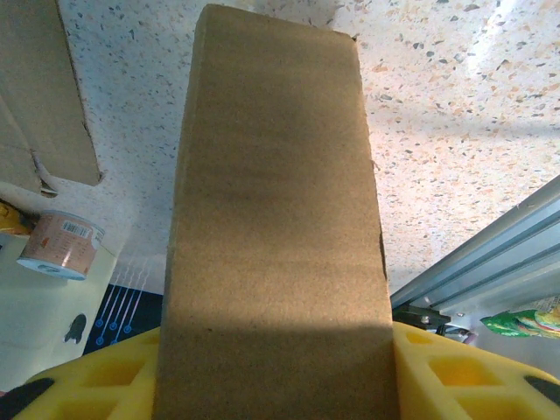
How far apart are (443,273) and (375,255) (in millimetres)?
293

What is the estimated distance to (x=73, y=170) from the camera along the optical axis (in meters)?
0.283

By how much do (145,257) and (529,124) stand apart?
497 mm

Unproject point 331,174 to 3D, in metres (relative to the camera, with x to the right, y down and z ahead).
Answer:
(0.012, -0.010, 0.086)

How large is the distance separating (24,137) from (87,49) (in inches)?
4.81

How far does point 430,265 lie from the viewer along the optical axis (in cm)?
32.5

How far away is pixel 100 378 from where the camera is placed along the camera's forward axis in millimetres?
70

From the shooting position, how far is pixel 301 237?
0.255 ft

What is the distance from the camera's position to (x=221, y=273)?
2.76 inches

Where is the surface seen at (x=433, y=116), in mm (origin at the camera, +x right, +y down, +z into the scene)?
(72, -46, 161)

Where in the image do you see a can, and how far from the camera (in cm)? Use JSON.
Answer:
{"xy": [58, 248], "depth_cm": 38.5}

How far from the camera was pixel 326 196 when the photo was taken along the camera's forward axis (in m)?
0.083

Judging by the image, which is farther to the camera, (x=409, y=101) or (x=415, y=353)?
(x=409, y=101)

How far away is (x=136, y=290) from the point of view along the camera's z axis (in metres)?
0.881

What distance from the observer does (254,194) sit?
0.257 feet

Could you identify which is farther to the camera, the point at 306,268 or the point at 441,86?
the point at 441,86

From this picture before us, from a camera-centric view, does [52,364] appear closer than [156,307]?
Yes

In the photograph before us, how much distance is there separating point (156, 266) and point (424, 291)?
406mm
